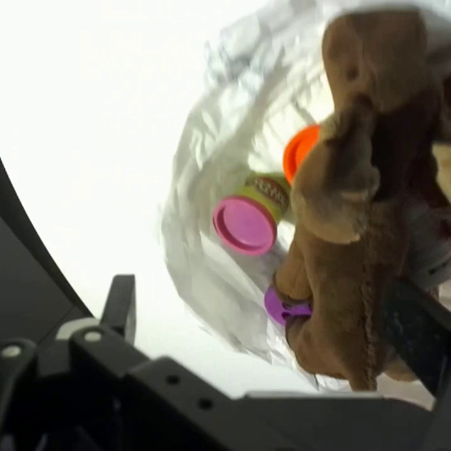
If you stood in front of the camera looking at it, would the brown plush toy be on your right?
no
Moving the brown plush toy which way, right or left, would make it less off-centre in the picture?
left
